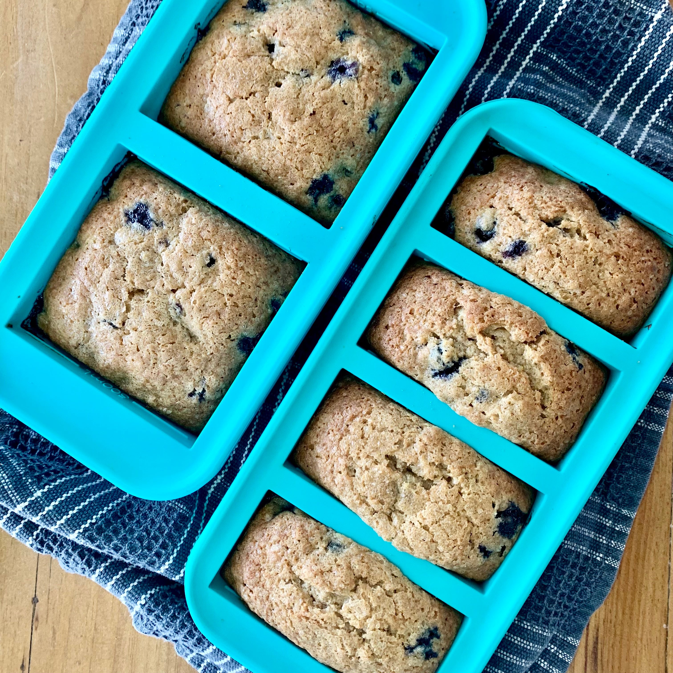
| the baked blueberry loaf at (x=165, y=295) to the spot at (x=194, y=322) straight line | 2.0 cm |
| Euclidean the spot at (x=381, y=514)–the spot at (x=386, y=6) | 24.4 cm |
| range to the baked blueberry loaf at (x=165, y=295) | 48.5 cm |
